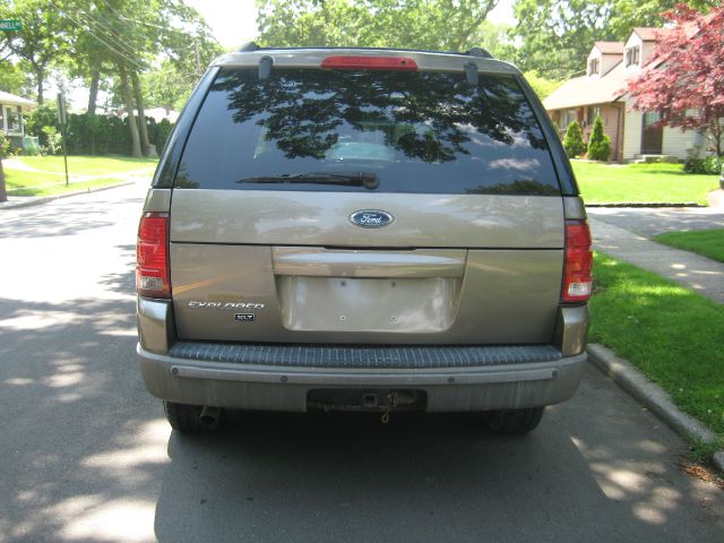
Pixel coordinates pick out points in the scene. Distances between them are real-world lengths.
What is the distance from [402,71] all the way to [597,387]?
285 centimetres

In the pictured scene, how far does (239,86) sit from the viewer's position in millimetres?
3553

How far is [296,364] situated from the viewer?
314cm

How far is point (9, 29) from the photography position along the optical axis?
14.5 meters

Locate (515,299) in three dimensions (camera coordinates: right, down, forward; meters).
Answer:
(0.71, 0.13, 3.31)

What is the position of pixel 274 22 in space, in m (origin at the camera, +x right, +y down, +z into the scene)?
(-7.62, -21.67, 62.19)

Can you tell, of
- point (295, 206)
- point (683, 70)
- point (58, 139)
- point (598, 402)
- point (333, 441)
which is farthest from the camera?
point (58, 139)

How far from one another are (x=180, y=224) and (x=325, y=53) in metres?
1.16

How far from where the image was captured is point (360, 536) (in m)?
3.07

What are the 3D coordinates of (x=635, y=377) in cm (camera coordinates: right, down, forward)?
(193, 75, 505)

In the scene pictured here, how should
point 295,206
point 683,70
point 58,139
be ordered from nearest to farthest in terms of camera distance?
point 295,206 → point 683,70 → point 58,139

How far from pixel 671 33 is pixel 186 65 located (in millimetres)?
39448

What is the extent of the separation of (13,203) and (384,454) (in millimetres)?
17165

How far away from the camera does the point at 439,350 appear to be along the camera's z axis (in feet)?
10.8

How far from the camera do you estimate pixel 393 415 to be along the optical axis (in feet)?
14.8

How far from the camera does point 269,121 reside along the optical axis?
3445 millimetres

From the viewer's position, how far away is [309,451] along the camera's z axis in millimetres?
3932

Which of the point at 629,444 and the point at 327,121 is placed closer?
the point at 327,121

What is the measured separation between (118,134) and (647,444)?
50.9m

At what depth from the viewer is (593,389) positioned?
5.12 meters

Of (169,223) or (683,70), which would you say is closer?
(169,223)

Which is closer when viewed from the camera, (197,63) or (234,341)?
(234,341)

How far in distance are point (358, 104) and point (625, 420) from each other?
265 centimetres
